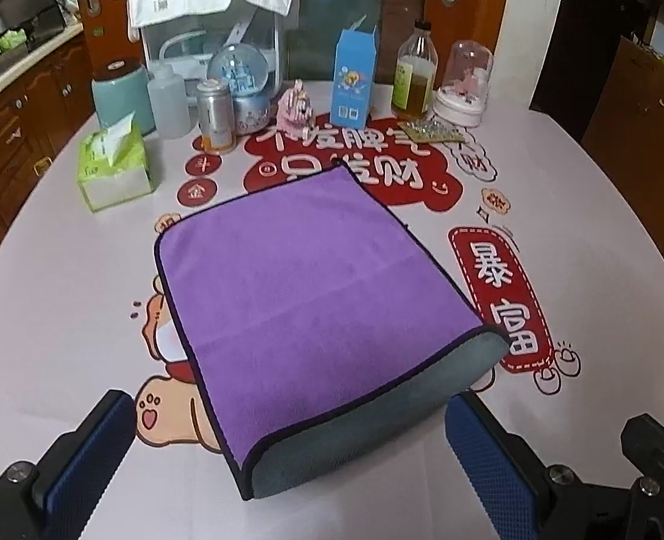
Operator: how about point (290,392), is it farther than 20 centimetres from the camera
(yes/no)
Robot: yes
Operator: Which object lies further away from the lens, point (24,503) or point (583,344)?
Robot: point (583,344)
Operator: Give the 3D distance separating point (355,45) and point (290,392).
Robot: 50.4 centimetres
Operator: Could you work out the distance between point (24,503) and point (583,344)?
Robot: 51.1 centimetres
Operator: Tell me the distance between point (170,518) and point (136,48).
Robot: 88.4 centimetres
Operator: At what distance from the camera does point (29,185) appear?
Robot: 119.4 centimetres
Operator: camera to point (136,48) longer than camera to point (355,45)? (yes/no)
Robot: yes
